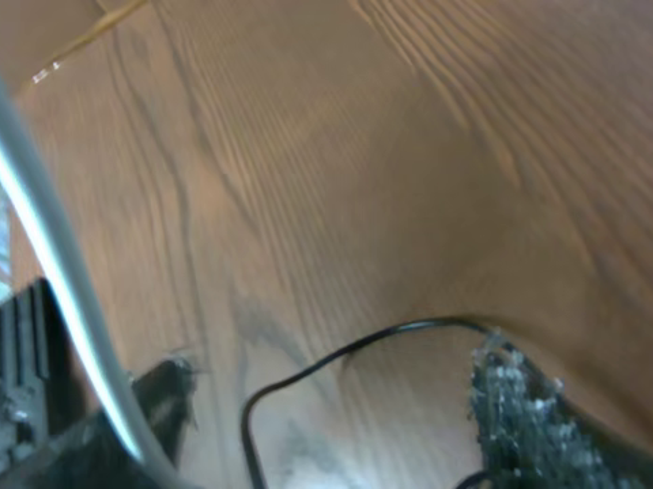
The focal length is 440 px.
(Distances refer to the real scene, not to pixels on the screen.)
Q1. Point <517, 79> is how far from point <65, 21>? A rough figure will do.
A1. Roughly 57 cm

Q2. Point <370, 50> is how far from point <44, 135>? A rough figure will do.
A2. Roughly 42 cm

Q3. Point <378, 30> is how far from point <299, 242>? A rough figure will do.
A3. Roughly 22 cm

